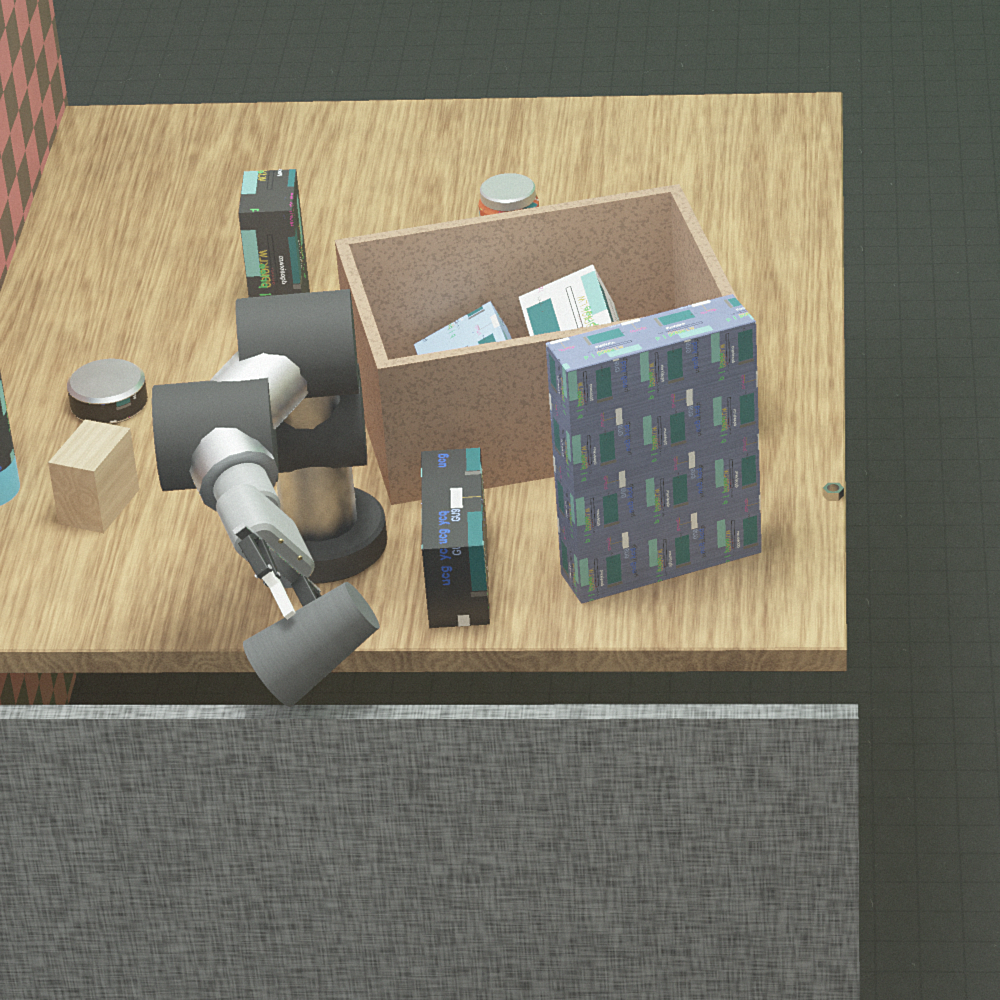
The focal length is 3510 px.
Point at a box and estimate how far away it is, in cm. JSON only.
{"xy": [656, 447], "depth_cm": 341.8}
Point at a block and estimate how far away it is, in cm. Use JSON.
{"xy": [94, 476], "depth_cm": 359.7}
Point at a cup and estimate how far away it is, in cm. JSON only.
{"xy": [310, 642], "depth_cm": 315.0}
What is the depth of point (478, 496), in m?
3.48
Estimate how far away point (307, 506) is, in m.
3.52
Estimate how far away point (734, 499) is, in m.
3.49
